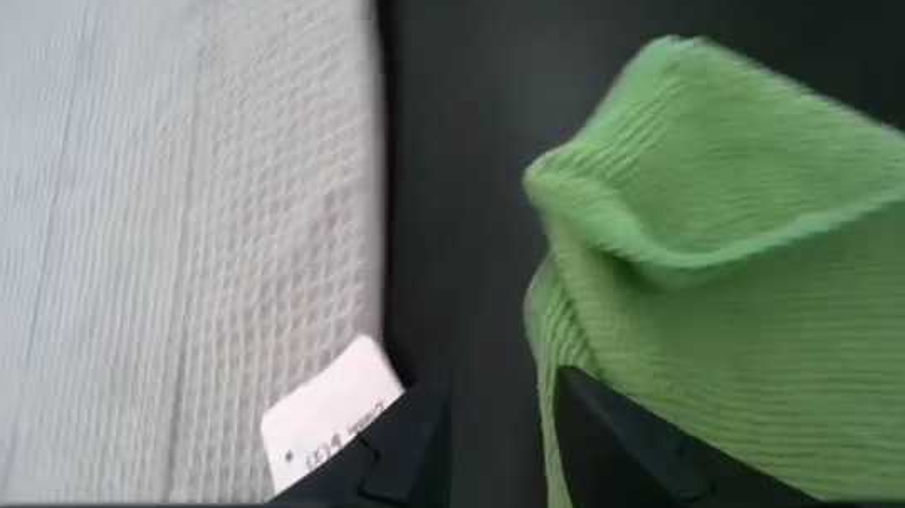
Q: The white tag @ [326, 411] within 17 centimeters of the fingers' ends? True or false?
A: True.
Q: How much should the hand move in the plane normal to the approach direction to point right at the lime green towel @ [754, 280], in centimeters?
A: Right 5.1 centimeters, up 2.1 centimeters.
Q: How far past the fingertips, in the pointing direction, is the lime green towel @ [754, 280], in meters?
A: 0.010 meters.
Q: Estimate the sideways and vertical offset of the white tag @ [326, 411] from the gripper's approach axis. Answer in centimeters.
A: Left 4.8 centimeters, down 3.0 centimeters.
